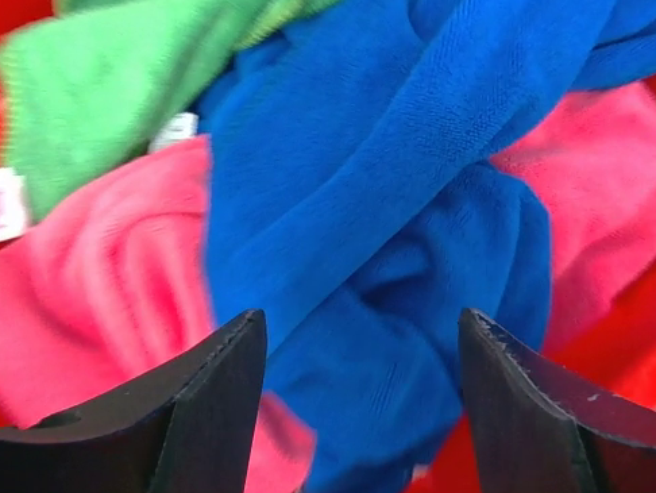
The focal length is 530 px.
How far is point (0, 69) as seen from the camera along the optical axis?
0.746 ft

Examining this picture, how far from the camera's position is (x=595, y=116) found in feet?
0.624

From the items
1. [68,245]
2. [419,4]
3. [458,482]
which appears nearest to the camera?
[458,482]

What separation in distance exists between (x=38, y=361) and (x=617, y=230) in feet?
0.706

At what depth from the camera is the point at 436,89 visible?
0.170 m

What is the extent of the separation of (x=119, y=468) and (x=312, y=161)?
0.132 metres

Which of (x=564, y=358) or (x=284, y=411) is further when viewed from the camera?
(x=284, y=411)

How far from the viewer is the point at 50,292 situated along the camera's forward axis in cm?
21.3

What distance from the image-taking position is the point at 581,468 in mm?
62

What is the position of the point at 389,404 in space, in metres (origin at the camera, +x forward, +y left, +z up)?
(0.178, -0.021, -0.054)

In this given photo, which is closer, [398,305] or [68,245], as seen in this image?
[398,305]

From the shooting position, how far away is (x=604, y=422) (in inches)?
2.76

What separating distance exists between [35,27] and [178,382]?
20.0 cm

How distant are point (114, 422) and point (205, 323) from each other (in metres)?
0.123

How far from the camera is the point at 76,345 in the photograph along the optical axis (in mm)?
206

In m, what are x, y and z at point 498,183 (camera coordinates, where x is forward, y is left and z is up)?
(0.173, -0.057, 0.021)

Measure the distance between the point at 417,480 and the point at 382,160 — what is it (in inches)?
4.45

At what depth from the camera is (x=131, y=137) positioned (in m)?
0.223

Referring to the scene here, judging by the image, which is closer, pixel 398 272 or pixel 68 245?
pixel 398 272

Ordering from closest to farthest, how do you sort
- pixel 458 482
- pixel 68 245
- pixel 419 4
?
pixel 458 482 → pixel 419 4 → pixel 68 245

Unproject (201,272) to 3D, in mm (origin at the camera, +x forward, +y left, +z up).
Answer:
(193, 45, -9)

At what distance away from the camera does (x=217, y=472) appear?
10.2cm

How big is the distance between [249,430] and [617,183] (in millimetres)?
152
